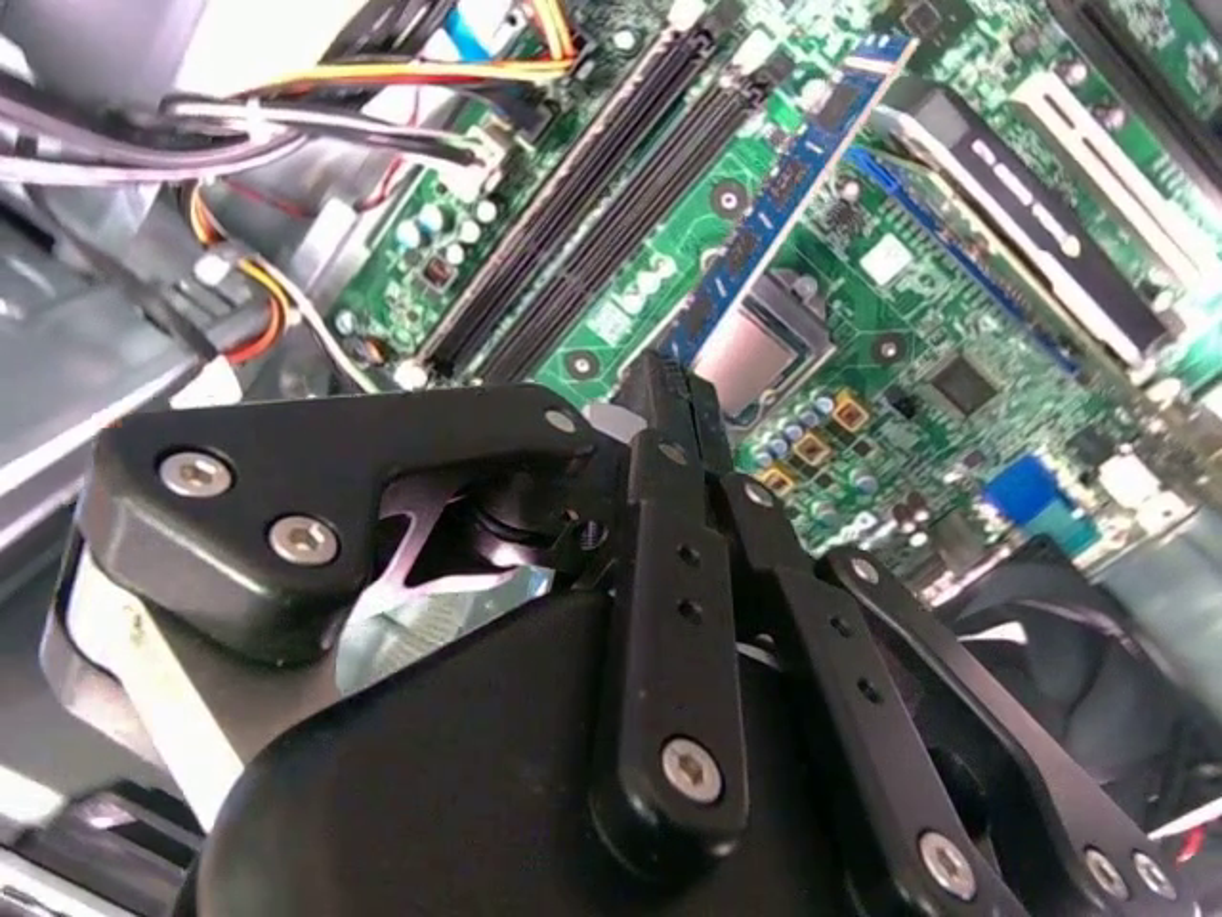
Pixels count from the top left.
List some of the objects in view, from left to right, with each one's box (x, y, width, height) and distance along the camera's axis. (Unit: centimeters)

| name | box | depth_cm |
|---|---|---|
| green motherboard | [336, 0, 886, 592] | 19.5 |
| black RAM slot | [424, 0, 317, 376] | 21.7 |
| black RAM slot | [479, 55, 313, 329] | 23.3 |
| black RAM slot | [1046, 0, 176, 206] | 21.8 |

